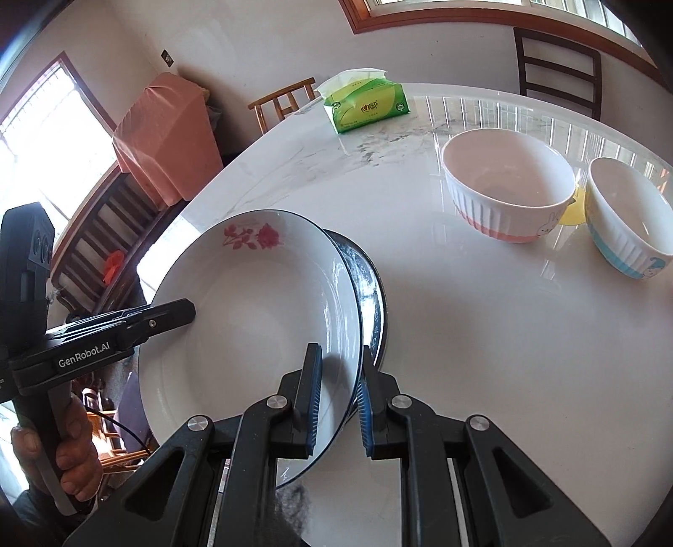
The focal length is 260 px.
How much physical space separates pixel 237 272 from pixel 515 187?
253 millimetres

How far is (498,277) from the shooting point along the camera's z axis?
171 mm

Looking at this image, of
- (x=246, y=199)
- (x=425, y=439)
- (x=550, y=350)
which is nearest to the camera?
(x=425, y=439)

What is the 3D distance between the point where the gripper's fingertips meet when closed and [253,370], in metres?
0.054

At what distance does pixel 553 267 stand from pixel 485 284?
2.64 inches

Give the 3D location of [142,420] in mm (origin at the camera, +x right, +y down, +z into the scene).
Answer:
(-702, 491, 650)

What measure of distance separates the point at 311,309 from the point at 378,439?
87mm

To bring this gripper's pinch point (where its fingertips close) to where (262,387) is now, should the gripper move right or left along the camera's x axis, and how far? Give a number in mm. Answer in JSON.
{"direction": "left", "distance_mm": 43}

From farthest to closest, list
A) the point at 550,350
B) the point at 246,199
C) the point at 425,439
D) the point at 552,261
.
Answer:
the point at 246,199 → the point at 552,261 → the point at 550,350 → the point at 425,439

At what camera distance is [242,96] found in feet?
4.777

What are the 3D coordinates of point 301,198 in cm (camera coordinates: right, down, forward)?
(-4.3, -11.1, 31.4)

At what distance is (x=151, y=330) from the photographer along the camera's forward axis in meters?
0.134

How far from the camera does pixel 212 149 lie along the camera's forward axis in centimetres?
171.4

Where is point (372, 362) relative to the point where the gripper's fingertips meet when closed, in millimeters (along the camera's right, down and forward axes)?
(14, -6, -28)

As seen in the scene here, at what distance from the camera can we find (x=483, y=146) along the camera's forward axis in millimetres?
182

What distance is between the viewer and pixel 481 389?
0.137 m

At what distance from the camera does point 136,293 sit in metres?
1.727

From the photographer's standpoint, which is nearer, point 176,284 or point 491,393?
point 491,393

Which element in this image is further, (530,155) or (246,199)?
(246,199)

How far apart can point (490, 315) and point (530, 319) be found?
3.2 cm

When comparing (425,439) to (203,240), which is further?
(203,240)

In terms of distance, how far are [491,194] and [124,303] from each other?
2546 mm

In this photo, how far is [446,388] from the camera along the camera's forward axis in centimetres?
14.7

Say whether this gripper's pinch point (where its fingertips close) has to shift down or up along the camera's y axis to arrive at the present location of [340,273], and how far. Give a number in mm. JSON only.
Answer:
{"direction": "up", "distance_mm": 43}

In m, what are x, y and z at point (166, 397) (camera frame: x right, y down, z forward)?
(-0.119, 0.078, 0.141)

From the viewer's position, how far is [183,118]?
4.630 feet

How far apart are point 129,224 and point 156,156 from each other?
94.0 cm
